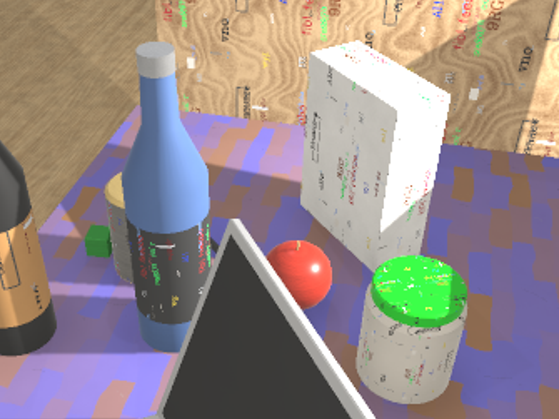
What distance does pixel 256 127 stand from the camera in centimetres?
107.8

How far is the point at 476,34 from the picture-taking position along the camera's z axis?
3.595 ft

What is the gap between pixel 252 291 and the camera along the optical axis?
1.689 ft

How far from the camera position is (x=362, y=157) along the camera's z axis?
0.78m

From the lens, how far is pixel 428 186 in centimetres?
79.1

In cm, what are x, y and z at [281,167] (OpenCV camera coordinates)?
(0.2, -5.6, 99.3)

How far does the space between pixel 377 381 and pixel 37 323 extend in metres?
0.33

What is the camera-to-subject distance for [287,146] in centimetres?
103.9

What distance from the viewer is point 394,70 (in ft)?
2.54

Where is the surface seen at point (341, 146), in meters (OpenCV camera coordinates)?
(0.066, -0.068, 0.805)

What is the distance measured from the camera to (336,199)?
846mm
